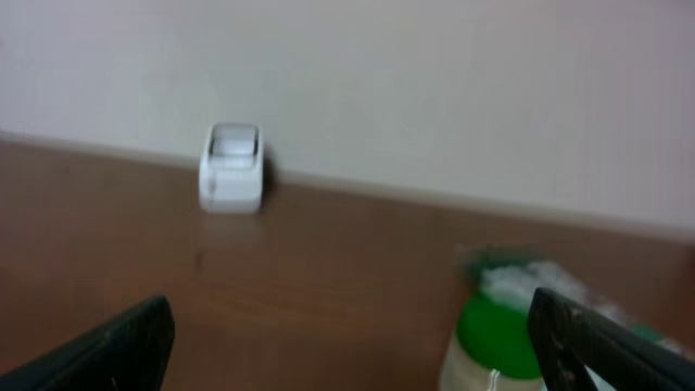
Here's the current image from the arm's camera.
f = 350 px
Point (531, 187) has a depth from the camera of 60 cm.
Point (384, 305) has a depth from the camera of 36 cm.
Point (629, 374) has a depth from the camera of 6 cm.
Point (634, 289) has a depth from the camera of 43 cm.
Point (551, 80) has a depth from the camera of 53 cm.
Point (306, 225) has a depth from the camera of 49 cm.
